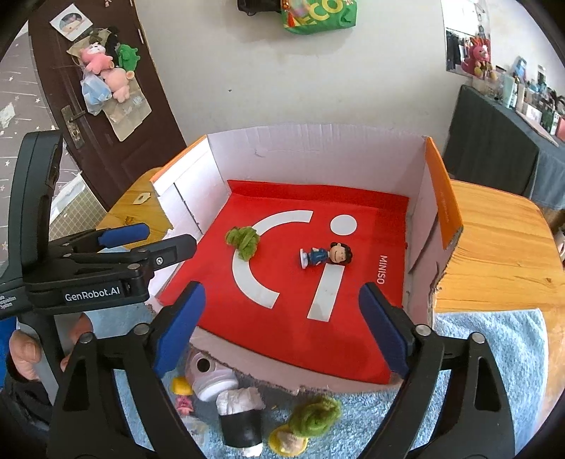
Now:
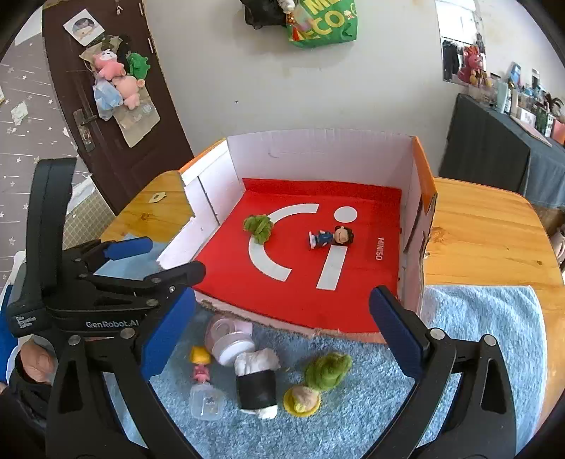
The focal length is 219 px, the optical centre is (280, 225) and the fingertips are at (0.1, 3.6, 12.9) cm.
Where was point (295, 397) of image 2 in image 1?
[280, 442]
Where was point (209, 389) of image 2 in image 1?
[193, 422]
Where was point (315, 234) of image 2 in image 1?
[307, 252]
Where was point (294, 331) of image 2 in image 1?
[277, 384]
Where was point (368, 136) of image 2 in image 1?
[373, 134]
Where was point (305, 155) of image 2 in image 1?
[296, 155]
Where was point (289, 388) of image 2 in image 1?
[274, 430]
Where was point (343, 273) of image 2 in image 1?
[339, 300]
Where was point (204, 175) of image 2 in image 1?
[182, 180]
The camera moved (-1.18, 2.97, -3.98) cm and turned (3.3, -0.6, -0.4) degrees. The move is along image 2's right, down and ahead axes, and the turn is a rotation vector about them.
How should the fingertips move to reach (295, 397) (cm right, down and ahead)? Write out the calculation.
Same point in image 1: (280, 442)
Lens distortion: too large to triangulate
Depth by eye ≈ 12.7 cm
Right of the camera ≈ 1.1 cm
Down from the camera ≈ 13.0 cm
Offset = (right, down, depth) - fingertips = (1.1, 13.0, 12.7) - (0.1, 3.6, 12.9) = (1.0, 9.4, -0.2) cm
Is that point where the fingertips would close? no
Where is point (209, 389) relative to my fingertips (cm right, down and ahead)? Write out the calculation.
Same point in image 1: (193, 422)
Lens distortion: too large to triangulate
Depth by eye ≈ 15.8 cm
Right of the camera ≈ -6.9 cm
Down from the camera ≈ 15.9 cm
Offset = (right, down, depth) - fingertips = (-6.9, 15.9, 15.8) - (0.1, 3.6, 12.9) = (-7.0, 12.3, 2.9) cm
Is that point where the fingertips would close? no
